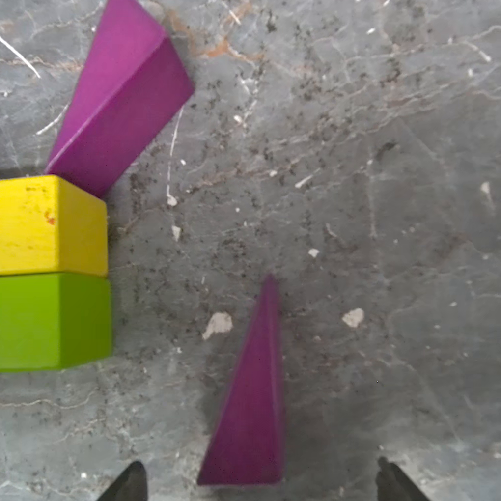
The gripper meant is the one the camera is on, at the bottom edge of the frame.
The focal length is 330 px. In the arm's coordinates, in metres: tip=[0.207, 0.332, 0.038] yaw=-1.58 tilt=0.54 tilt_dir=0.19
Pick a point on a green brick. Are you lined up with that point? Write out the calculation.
Green brick: at (34, 321)
Where the gripper would land: (271, 473)
Error right in the image: about -0.075 m
Error up in the image: about 0.040 m
Image right, in the arm's axes = (cos(yaw), sin(yaw)) = (cos(-1.58), sin(-1.58)) = (-0.009, -1.000)
Image up, in the arm's axes = (-sin(yaw), cos(yaw)) = (1.000, -0.009)
Move = error right * image right + error up * image up = -0.075 * (-0.009, -1.000) + 0.040 * (1.000, -0.009) = (0.041, 0.075) m
Goal = tip + move = (0.207, 0.332) + (0.041, 0.075) = (0.248, 0.407) m
Length of the move = sqrt(0.041^2 + 0.075^2) = 0.085 m
Lined up (within 0.02 m)? 0.085 >= 0.02, so no
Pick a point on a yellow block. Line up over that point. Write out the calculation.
Yellow block: at (24, 225)
Where the gripper would land: (271, 473)
Error right in the image: about -0.080 m
Error up in the image: about 0.069 m
Image right, in the arm's axes = (cos(yaw), sin(yaw)) = (cos(-1.58), sin(-1.58)) = (-0.009, -1.000)
Image up, in the arm's axes = (-sin(yaw), cos(yaw)) = (1.000, -0.009)
Move = error right * image right + error up * image up = -0.080 * (-0.009, -1.000) + 0.069 * (1.000, -0.009) = (0.070, 0.079) m
Goal = tip + move = (0.207, 0.332) + (0.070, 0.079) = (0.277, 0.411) m
Length of the move = sqrt(0.070^2 + 0.079^2) = 0.106 m
Lined up before the move (within 0.02 m)? 0.106 >= 0.02, so no
